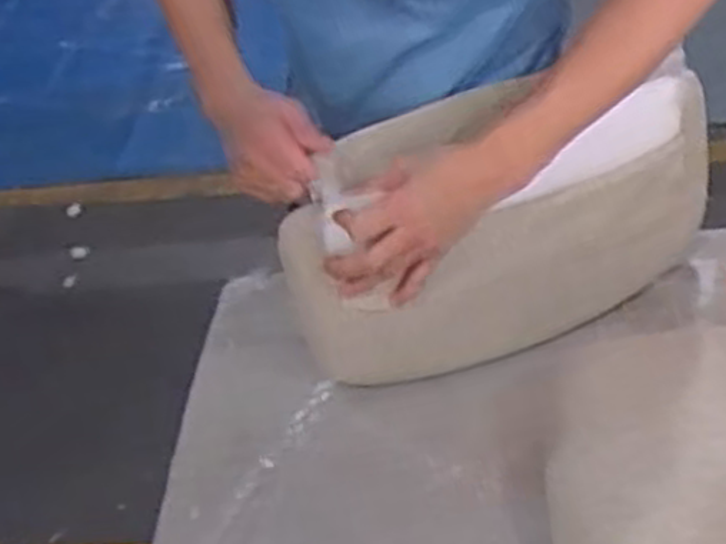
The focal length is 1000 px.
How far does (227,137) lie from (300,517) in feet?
1.162

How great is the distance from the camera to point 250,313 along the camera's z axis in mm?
1154

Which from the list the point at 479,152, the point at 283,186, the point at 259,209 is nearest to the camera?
the point at 479,152

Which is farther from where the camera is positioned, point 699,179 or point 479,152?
point 699,179

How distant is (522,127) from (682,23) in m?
0.166

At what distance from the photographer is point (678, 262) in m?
1.079

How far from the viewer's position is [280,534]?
876 millimetres

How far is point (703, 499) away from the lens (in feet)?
2.463

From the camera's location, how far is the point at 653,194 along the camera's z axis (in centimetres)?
98.7

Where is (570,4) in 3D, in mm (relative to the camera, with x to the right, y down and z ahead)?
(193, -248, 924)

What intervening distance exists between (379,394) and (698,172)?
41.0 centimetres

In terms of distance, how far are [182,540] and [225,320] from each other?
0.323m

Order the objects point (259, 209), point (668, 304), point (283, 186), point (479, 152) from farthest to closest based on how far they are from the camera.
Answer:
point (259, 209) > point (668, 304) > point (283, 186) > point (479, 152)

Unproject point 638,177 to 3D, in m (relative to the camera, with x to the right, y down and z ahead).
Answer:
(0.265, -0.091, 0.957)

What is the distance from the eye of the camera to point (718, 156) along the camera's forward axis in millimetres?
2763

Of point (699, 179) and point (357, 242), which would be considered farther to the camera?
point (699, 179)

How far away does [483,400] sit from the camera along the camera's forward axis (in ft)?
3.082

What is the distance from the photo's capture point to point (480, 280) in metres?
0.944

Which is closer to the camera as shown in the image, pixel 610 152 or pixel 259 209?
pixel 610 152

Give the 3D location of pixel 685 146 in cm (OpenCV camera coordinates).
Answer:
(31.3, -12.2, 96.4)

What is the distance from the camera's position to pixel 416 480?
2.936 ft

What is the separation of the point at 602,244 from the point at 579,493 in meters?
0.290

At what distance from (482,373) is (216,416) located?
265 mm
